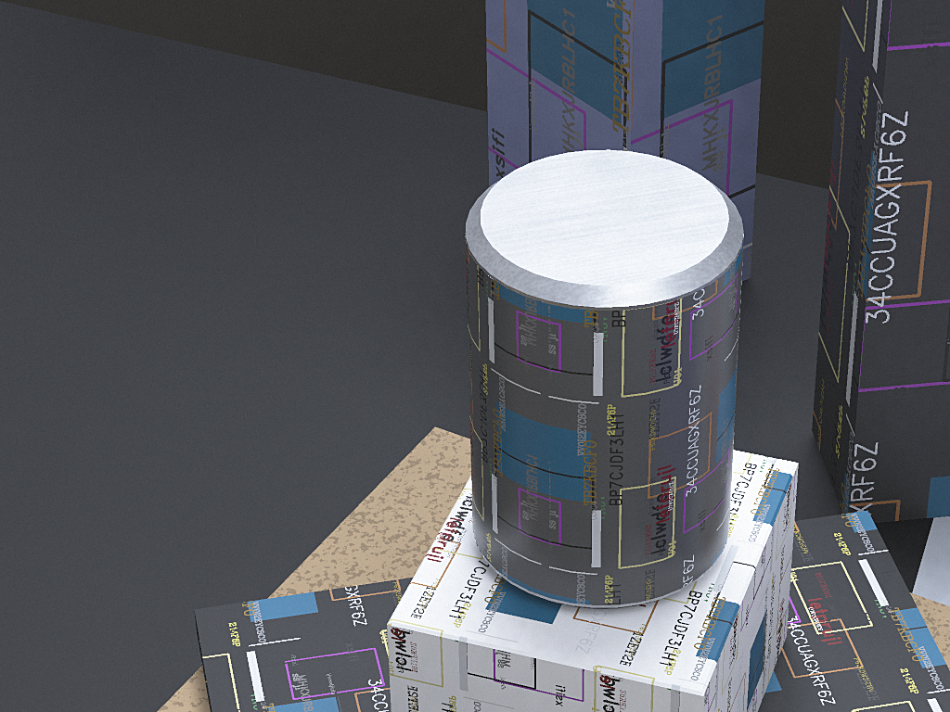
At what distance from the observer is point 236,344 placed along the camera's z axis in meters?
1.091

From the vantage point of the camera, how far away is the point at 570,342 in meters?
0.677

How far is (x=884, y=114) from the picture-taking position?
880 millimetres

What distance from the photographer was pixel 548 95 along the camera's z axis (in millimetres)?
1071

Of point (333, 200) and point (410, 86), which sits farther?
point (410, 86)

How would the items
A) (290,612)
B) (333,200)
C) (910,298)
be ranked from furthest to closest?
(333,200) > (910,298) > (290,612)

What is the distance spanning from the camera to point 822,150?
148.5cm

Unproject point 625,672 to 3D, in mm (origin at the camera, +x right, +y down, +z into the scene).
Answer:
(41, 86, 713)

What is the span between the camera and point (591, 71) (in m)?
1.039

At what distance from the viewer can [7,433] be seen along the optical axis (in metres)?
1.045

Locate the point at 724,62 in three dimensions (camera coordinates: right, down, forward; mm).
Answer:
(99, -117, 1046)

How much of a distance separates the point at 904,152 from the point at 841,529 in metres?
0.131

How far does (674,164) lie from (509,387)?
7.8cm

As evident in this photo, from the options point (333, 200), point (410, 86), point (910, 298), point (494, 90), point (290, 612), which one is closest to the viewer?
point (290, 612)

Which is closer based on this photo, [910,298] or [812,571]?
[812,571]

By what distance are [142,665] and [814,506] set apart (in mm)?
261

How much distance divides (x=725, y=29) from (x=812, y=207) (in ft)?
0.504

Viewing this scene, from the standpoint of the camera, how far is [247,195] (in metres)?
1.184

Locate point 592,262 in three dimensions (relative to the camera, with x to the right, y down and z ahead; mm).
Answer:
(30, -24, 678)

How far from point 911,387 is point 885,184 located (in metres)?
0.090

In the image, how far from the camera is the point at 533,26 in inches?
41.77

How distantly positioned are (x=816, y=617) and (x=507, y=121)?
0.339m
